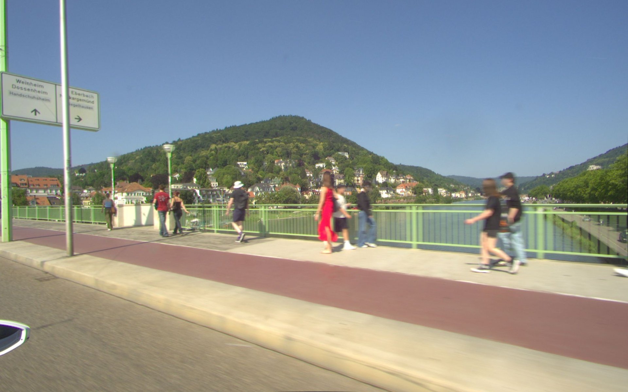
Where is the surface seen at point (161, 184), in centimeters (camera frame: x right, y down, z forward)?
(-551, -61, 1160)

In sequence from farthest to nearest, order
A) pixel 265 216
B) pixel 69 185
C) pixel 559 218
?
pixel 265 216 → pixel 69 185 → pixel 559 218

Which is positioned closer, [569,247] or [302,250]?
[569,247]

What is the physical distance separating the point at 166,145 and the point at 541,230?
1322cm

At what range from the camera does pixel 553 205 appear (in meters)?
6.20

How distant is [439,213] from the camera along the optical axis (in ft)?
24.5

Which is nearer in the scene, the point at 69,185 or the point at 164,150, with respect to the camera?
the point at 69,185

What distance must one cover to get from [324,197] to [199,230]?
7539 millimetres

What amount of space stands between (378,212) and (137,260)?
5.81 meters

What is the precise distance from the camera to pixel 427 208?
7.68m

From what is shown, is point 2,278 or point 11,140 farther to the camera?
point 11,140

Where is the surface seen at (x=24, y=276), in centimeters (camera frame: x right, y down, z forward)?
(-609, 151, 675)

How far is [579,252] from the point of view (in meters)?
5.99

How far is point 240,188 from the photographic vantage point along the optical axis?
9.57 m

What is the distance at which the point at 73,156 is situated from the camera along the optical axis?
8312 millimetres

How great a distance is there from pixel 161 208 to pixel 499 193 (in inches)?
413

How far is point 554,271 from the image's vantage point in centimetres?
551

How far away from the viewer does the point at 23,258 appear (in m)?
8.44

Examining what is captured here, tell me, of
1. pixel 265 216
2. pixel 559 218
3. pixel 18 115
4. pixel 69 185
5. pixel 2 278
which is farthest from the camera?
pixel 18 115

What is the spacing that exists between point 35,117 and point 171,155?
4.76 metres

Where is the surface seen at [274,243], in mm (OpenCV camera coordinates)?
(-1137, 1153, 9271)

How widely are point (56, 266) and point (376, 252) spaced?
23.3ft

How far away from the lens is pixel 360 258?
6.86 metres
